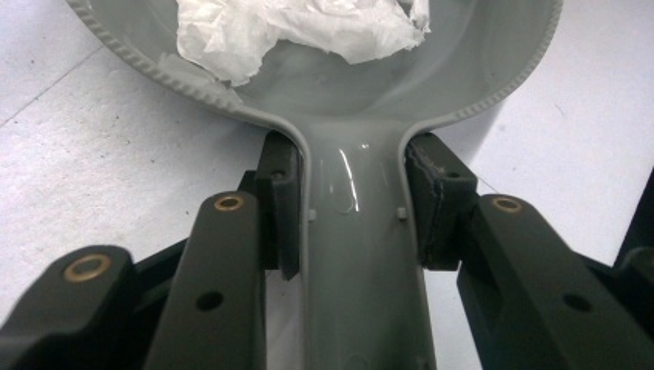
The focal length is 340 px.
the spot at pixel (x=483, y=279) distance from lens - 0.069 meters.
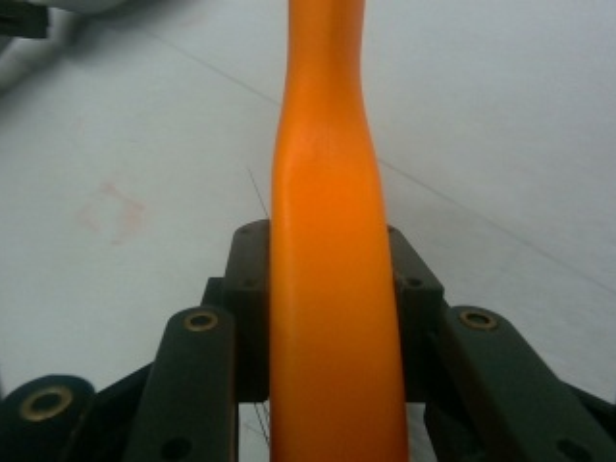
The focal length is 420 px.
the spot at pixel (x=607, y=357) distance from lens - 0.118 meters.
